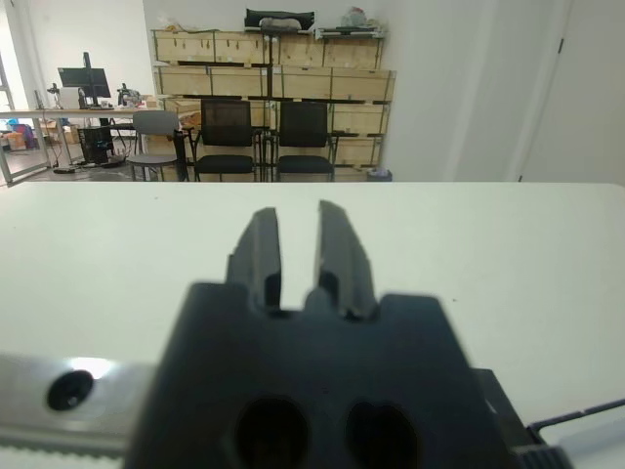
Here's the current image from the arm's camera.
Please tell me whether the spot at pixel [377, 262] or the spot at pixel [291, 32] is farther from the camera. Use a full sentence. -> Of the two, the spot at pixel [377, 262] and the spot at pixel [291, 32], the farther is the spot at pixel [291, 32].
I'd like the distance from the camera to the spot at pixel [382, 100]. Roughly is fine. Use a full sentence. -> The spot at pixel [382, 100] lies at roughly 275 centimeters from the camera.
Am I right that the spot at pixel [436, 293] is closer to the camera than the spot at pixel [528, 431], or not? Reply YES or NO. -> NO
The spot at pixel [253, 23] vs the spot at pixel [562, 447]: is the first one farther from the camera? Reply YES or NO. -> YES
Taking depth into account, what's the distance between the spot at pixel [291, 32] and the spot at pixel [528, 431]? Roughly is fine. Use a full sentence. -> As the crow flies, the spot at pixel [291, 32] to the spot at pixel [528, 431] is 327 centimeters.
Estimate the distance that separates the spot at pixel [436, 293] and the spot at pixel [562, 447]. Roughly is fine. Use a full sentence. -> The spot at pixel [562, 447] lies at a distance from the spot at pixel [436, 293] of about 15 centimeters.
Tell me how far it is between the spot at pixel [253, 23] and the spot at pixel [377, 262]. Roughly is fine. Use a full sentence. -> A string stretched from the spot at pixel [253, 23] to the spot at pixel [377, 262] would measure 311 centimeters.
